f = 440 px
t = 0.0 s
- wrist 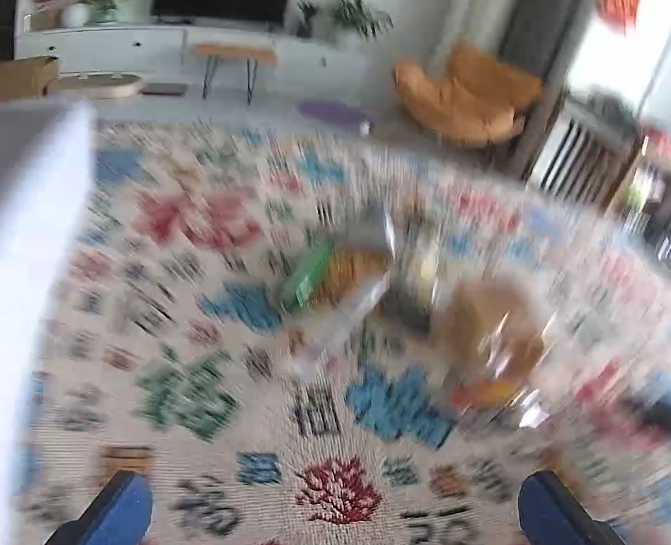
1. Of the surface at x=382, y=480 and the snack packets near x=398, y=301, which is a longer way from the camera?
the snack packets near x=398, y=301
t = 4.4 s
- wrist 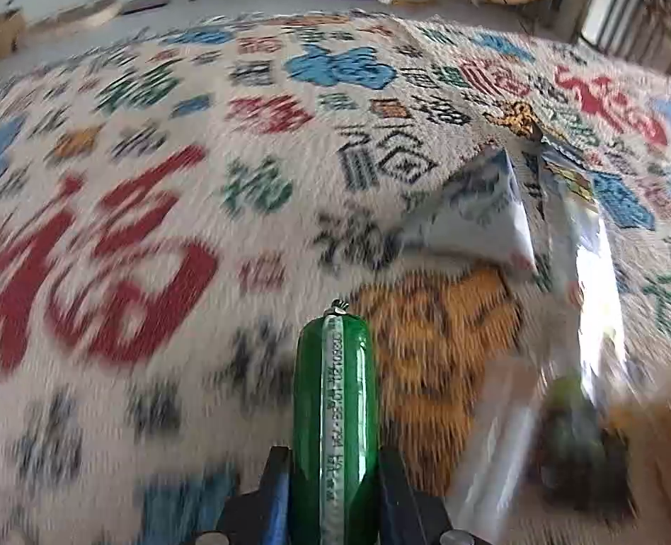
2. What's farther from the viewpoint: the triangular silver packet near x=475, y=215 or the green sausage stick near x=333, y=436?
the triangular silver packet
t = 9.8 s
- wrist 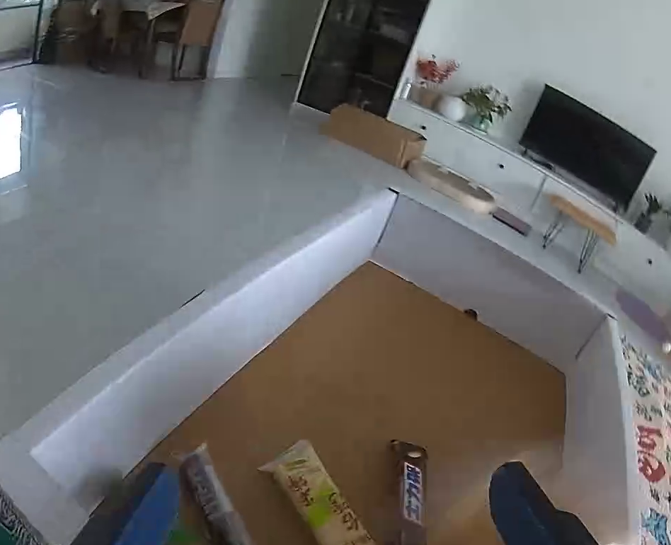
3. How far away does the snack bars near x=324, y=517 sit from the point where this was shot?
23.6 centimeters
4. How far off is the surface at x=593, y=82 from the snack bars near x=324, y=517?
311.6 centimeters
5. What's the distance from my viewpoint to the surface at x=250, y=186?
207.8 centimeters
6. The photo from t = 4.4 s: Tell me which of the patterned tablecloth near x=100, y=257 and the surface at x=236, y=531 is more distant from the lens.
the patterned tablecloth near x=100, y=257
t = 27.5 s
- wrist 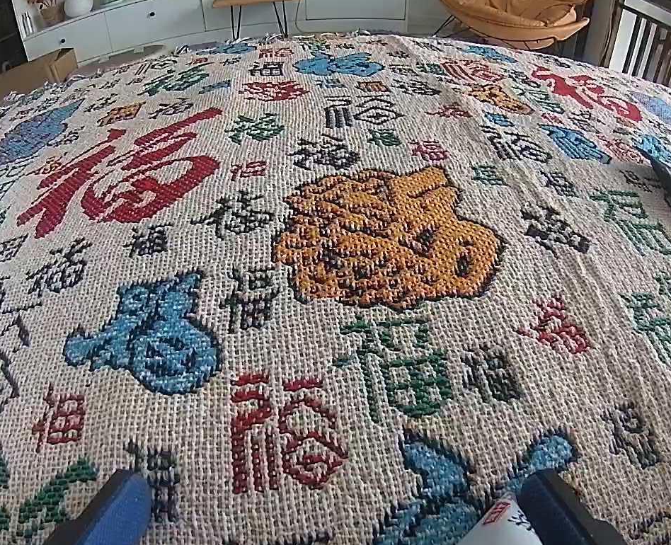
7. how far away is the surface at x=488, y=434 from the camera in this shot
11.5 centimeters
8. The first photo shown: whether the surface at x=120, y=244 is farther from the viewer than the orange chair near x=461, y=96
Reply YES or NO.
NO
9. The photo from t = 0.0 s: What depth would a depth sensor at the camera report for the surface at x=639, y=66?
214.5 centimeters
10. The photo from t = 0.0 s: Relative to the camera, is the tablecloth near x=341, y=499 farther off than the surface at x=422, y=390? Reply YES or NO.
NO
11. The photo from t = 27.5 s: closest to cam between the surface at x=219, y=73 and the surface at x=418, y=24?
the surface at x=219, y=73
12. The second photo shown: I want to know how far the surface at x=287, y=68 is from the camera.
27.7 centimeters
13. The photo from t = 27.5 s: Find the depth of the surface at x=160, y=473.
10.6 centimeters
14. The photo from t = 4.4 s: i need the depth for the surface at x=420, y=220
17.0 centimeters
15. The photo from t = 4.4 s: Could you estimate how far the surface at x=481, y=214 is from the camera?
15.8 centimeters
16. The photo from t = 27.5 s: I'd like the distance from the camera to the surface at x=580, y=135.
27.1 centimeters
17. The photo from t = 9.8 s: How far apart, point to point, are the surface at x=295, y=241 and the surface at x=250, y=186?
179.6 centimeters
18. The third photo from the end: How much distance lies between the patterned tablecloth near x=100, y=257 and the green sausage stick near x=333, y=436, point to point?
13.0 centimeters
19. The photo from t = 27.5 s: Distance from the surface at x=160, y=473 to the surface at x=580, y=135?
32.2 centimeters
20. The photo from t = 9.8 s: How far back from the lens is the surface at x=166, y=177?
196.3 centimeters
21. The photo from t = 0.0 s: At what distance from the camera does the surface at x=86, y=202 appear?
39.4 centimeters
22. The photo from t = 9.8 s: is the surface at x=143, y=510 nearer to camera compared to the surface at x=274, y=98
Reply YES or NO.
YES
